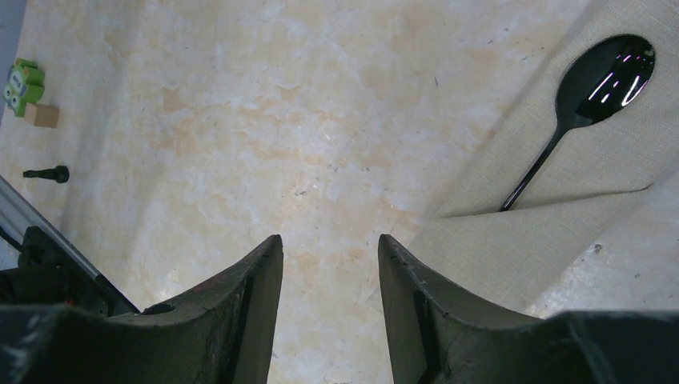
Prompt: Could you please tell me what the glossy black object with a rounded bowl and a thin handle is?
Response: A black spoon

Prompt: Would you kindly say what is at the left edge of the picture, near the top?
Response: It is a small green figure with a face, next to a small tan block.

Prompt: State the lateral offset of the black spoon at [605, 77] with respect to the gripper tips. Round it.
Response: 16 cm to the right

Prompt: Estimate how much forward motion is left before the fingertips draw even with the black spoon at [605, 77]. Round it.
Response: ~10 cm

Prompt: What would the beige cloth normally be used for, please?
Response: It would normally be used as a napkin or for wiping things.

